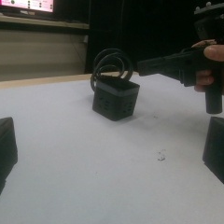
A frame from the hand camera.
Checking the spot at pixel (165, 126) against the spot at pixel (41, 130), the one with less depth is the spot at pixel (41, 130).
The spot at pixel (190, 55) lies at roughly 30.3 cm from the camera.
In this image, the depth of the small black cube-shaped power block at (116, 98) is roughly 32.9 cm.
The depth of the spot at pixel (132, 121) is 35.8 cm.
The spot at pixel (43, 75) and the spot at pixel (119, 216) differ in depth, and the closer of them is the spot at pixel (119, 216).
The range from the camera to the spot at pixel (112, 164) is 24.5 cm.
